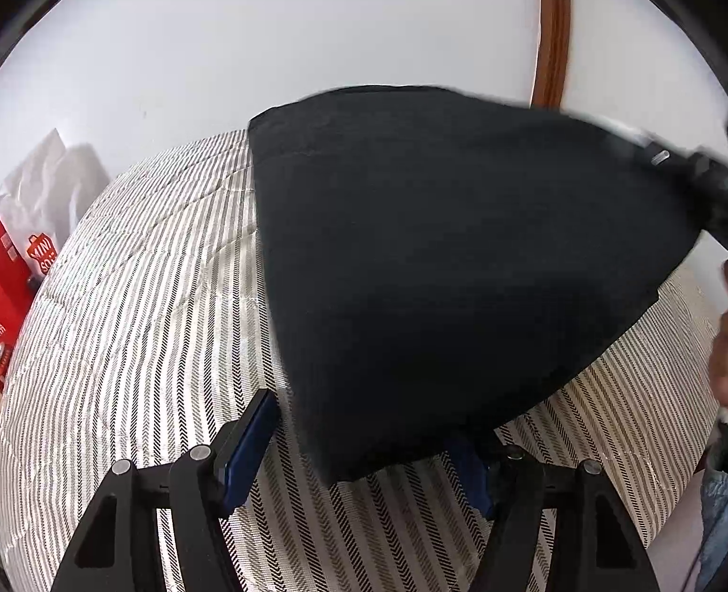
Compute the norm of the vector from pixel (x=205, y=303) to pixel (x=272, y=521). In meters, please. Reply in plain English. Just about 0.127m.
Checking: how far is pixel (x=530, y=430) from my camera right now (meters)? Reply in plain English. It's about 0.112m away.
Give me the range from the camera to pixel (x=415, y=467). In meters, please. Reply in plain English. It's 0.104m away.
